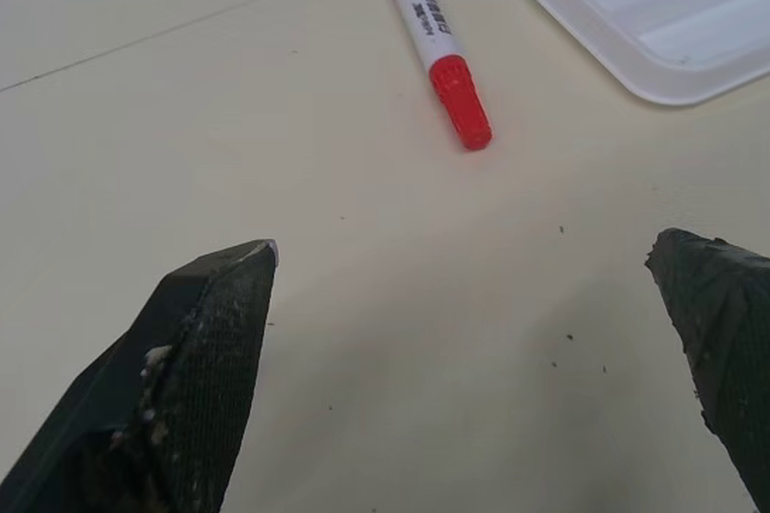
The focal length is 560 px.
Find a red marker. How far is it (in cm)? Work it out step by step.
Pixel: (437, 44)
Endpoints: (412, 37), (446, 22)
Span in pixels = √((446 − 412)² + (37 − 22)²) = 37 px
Actual span ≈ 1.3 cm
Distance from the camera = focal length × actual span / span in pixels = 560 × 1.3 / 37 = 19.7 cm
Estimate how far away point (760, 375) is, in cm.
7.0
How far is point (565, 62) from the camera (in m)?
0.201
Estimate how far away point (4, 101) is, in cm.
20.5
